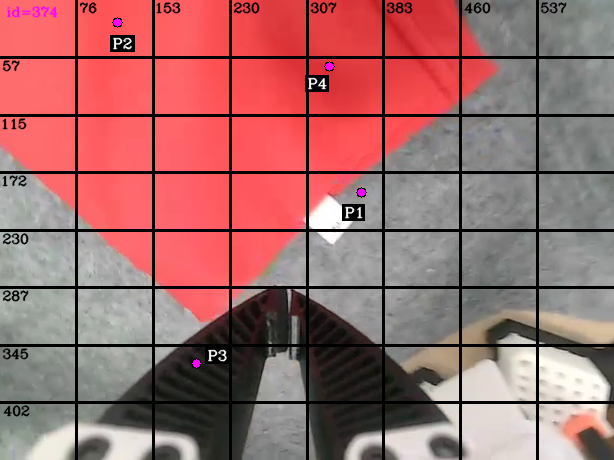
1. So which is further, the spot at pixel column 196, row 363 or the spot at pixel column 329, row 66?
spot at pixel column 329, row 66
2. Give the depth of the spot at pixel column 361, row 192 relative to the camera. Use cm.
20.3
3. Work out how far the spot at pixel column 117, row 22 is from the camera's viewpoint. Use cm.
17.5
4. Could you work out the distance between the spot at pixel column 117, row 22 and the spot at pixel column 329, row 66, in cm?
8.7
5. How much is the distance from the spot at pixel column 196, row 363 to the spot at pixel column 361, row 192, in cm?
12.6
